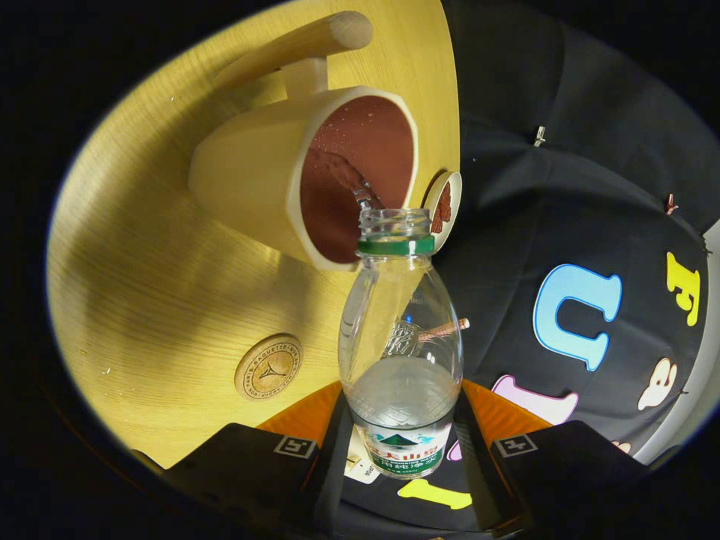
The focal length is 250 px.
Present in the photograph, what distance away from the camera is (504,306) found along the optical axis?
568mm

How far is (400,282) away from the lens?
0.090 m

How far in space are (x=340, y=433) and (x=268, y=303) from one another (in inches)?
6.22

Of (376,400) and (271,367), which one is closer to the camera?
(376,400)

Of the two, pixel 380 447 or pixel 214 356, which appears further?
pixel 214 356

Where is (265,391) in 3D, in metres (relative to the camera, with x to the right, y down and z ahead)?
(-0.109, 0.146, 0.222)

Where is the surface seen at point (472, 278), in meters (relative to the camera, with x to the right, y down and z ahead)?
(0.310, 0.026, 0.633)

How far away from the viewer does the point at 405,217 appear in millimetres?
85

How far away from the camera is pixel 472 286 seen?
62.4cm

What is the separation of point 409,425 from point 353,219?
4.45 inches

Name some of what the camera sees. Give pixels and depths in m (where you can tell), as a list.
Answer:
- green ring (396,245)
- cup (249,180)
- table (144,285)
- handle (305,75)
- round wooden coaster (268,366): 0.224 m
- wooden rod (302,41)

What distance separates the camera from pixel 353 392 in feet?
0.315

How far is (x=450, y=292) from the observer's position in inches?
25.21

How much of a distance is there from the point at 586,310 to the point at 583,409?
35.0 cm

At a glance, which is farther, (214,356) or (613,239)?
(613,239)

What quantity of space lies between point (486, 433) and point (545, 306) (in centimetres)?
64.3

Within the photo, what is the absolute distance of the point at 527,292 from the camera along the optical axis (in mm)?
557

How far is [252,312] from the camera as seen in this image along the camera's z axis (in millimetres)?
199
